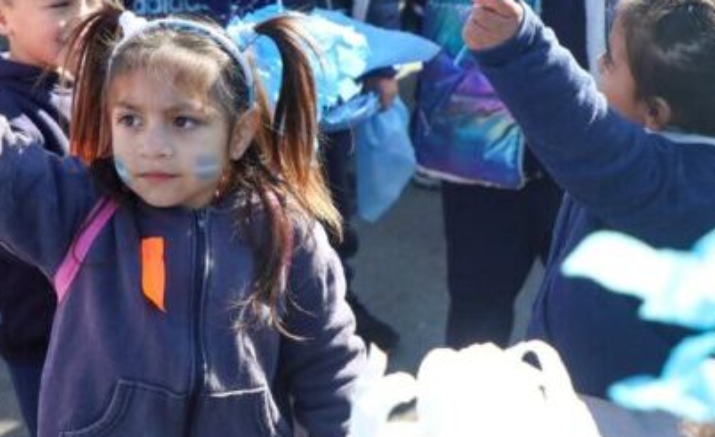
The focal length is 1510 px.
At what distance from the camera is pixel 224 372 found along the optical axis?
2.29m

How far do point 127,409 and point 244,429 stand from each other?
190 millimetres

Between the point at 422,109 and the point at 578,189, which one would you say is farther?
the point at 422,109

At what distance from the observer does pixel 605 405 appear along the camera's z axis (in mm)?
2460

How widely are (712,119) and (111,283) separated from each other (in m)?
0.98

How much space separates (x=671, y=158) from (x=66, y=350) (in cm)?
98

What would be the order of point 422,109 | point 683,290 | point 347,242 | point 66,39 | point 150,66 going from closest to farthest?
point 683,290 → point 150,66 → point 66,39 → point 422,109 → point 347,242

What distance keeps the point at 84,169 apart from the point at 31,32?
1.85 ft

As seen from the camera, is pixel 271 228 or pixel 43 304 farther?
pixel 43 304

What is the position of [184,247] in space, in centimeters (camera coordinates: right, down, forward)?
(-26, 4, 227)

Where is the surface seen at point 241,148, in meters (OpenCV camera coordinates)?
(-0.18, -0.11, 2.36)

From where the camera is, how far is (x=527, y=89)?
2.26 m

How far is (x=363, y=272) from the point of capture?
186 inches

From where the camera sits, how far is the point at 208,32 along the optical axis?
2.34 m

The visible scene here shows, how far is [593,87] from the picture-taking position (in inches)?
90.8

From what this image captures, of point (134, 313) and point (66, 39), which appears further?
point (66, 39)

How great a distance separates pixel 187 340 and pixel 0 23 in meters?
0.95

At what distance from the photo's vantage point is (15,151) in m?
2.28

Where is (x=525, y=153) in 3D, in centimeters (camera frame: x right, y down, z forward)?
(38, -15, 340)

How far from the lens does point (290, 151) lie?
2455 mm

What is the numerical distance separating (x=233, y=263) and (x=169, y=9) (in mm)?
1205

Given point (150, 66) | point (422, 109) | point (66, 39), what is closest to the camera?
point (150, 66)

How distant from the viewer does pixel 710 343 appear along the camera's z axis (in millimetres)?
1219
